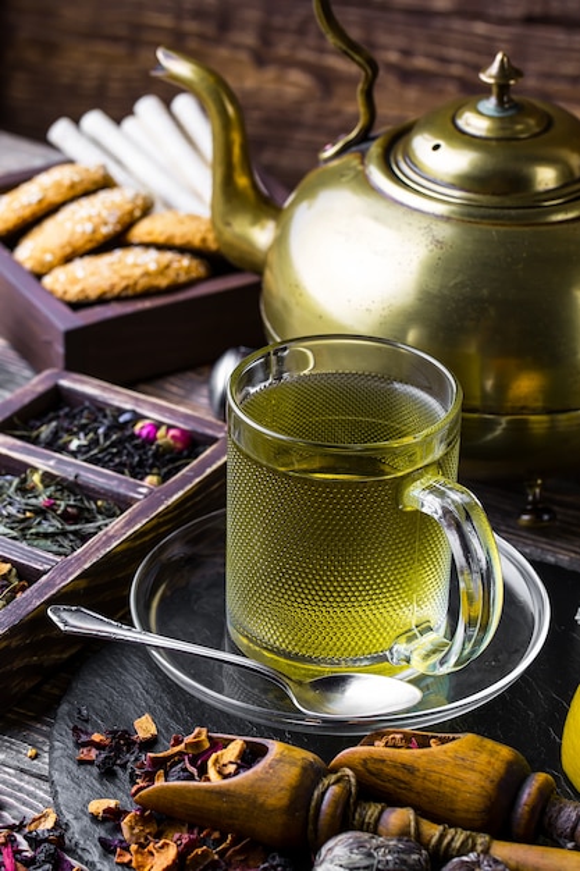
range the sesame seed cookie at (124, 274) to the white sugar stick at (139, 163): 12.6 cm.
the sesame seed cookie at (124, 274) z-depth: 86.7 cm.
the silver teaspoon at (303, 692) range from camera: 65.8 cm.
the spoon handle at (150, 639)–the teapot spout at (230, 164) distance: 23.0 cm.
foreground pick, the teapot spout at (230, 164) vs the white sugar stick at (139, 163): The teapot spout.
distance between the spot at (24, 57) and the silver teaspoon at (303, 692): 67.5 cm.
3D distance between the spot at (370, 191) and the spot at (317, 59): 39.9 cm.
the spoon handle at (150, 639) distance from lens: 66.0 cm.
